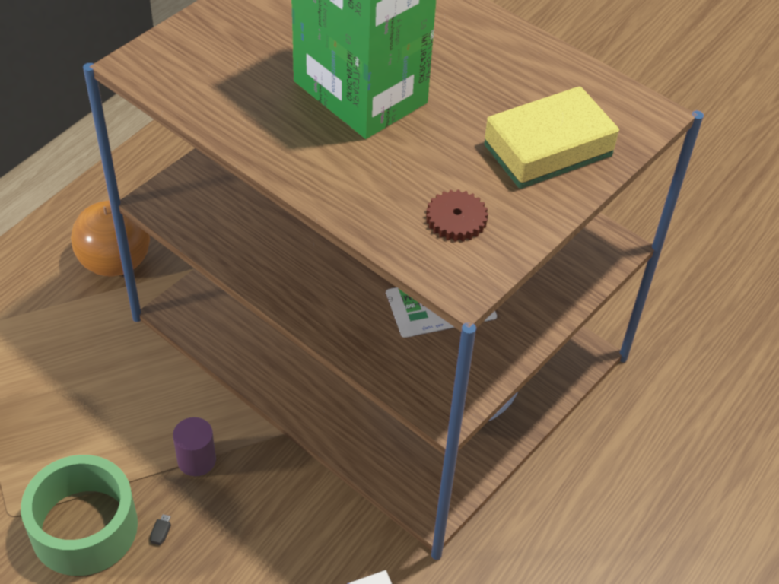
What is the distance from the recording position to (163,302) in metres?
1.273

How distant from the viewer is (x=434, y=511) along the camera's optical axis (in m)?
1.131

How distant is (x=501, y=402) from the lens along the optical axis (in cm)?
101.5

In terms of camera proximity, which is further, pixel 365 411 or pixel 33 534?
pixel 365 411

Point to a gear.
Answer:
[456, 215]

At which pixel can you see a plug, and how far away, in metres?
(160, 530), 1.112 metres

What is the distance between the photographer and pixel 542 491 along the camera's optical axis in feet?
3.812

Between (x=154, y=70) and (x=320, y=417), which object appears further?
(x=320, y=417)

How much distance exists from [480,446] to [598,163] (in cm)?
33.4

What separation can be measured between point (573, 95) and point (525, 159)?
0.084 meters

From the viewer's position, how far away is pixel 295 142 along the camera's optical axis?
967 millimetres

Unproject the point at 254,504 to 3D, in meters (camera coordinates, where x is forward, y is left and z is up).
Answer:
(1.141, 0.124, -0.196)

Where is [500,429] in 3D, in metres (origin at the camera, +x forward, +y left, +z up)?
(1.190, -0.106, -0.132)

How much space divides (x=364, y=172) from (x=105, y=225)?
0.410 metres

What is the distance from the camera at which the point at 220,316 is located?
1.264 metres

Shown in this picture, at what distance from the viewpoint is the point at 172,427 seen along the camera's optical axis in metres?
1.189

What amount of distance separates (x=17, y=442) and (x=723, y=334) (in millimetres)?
716

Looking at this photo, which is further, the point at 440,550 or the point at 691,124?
the point at 440,550

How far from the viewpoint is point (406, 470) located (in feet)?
3.796
